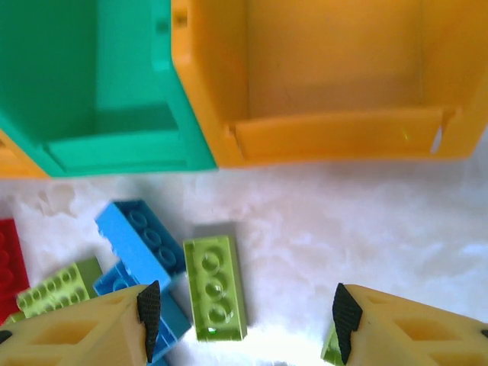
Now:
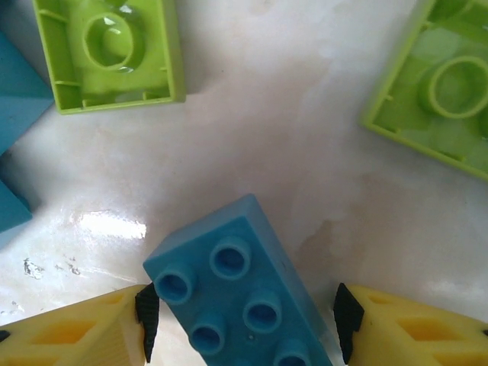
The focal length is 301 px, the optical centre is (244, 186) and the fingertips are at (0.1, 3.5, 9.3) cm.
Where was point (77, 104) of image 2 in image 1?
[203, 337]
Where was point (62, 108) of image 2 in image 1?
[197, 338]
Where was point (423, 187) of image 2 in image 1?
out of view
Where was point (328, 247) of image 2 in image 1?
out of view
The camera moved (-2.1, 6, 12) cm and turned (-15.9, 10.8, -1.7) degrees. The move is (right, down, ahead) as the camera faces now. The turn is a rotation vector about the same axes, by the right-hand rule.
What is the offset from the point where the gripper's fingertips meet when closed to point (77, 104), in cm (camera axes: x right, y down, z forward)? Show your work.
In image 1: (203, 337)
Lens distortion: small
With the camera's turn undone = (203, 337) rotated by (15.9, -10.8, 1.7) degrees = (146, 245)
Shift in y = 245 − 104 = 141 px
Pixels from centre = 245 − 186 = 59 px
Depth = (focal length × move down − pixels from centre × move ahead) / shift = (301 × 6 − 59 × 12) / 141 = (1806 − 708) / 141 = 1098 / 141 = 7.8 cm
Right of the camera = (x − centre x) × depth / focal length = (77 − 244) × 7.8 / 301 = -4.3 cm
Down from the camera = (y − centre y) × depth / focal length = (104 − 186) × 7.8 / 301 = -2.1 cm
Offset = (right, down, depth) − fingertips = (-4.3, -2.1, 7.8) − (0.1, 3.5, 9.3) = (-4.4, -5.6, -1.5) cm
If I closed now, would that point be between the fingertips? no
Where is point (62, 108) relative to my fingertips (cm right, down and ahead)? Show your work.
In image 1: (197, 338)
Lens distortion: small
With the camera's turn undone = (197, 338) rotated by (15.9, -10.8, 1.7) degrees = (140, 246)
Shift in y = 246 − 108 = 138 px
Pixels from centre = 246 − 186 = 60 px
Depth = (focal length × move down − pixels from centre × move ahead) / shift = (301 × 6 − 60 × 12) / 138 = (1806 − 720) / 138 = 1086 / 138 = 7.9 cm
Right of the camera = (x − centre x) × depth / focal length = (62 − 244) × 7.9 / 301 = -4.8 cm
Down from the camera = (y − centre y) × depth / focal length = (108 − 186) × 7.9 / 301 = -2.0 cm
Offset = (right, down, depth) − fingertips = (-4.8, -2.0, 7.9) − (0.1, 3.5, 9.3) = (-4.9, -5.5, -1.4) cm
If I closed now, would that point be between the fingertips? no
